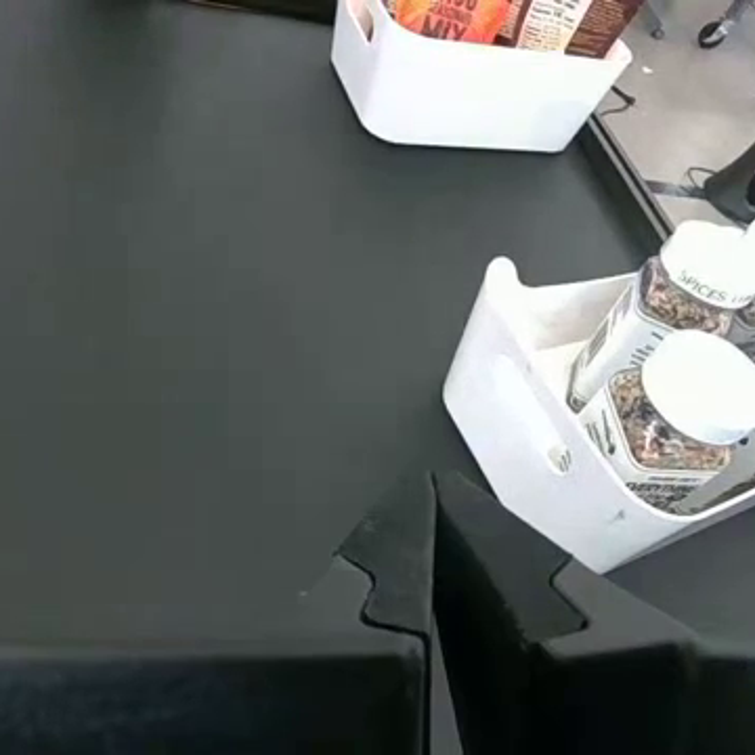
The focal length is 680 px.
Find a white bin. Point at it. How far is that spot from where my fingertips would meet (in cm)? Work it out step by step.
Where the fingertips would meet: pixel (430, 497), depth ~ 10.9 cm
White bin: pixel (439, 93), depth ~ 46.0 cm
Forward = object depth - fingertip depth = 46.0 - 10.9 = 35.1 cm
Right of the fingertips ~ 4.0 cm
Down from the fingertips ~ -21.4 cm
Distance = sqrt(forward**2 + right**2 + down**2) = sqrt(35.1**2 + 4.0**2 + (-21.4)**2) = 41.3 cm
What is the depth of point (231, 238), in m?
0.39
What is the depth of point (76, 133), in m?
0.40
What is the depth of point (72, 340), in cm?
31.6
